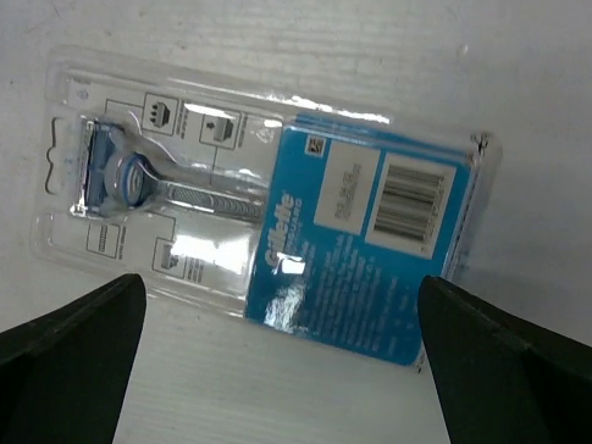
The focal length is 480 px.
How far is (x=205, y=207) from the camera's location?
0.685ft

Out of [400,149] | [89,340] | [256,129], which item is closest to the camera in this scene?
[89,340]

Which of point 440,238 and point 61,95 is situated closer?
point 440,238

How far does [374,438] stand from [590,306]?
0.339ft

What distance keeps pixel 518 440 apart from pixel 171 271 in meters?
0.16

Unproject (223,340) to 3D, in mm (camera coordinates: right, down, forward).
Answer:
(-33, 54, 217)

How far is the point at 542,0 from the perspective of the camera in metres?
0.17

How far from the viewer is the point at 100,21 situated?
20.4 cm

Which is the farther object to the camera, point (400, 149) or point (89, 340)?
point (400, 149)

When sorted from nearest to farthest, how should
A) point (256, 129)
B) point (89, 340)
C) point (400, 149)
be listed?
point (89, 340) → point (400, 149) → point (256, 129)

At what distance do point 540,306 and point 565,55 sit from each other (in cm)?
9.4

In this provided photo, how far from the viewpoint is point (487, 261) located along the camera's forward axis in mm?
189

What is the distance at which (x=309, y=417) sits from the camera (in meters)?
0.22

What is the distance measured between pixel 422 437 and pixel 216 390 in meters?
0.09

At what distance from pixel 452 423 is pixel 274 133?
12.6 centimetres

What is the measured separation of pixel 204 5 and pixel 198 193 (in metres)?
0.08

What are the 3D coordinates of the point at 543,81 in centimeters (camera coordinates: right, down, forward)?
(9.0, -5.1, 17.6)

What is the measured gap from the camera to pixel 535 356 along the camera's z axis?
8.3 centimetres

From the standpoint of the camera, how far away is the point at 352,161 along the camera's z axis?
173 millimetres

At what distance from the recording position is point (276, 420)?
219mm

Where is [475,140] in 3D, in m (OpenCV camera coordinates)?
(0.068, -0.031, 0.184)

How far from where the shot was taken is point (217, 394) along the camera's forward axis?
0.22 meters

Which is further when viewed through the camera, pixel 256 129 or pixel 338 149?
pixel 256 129
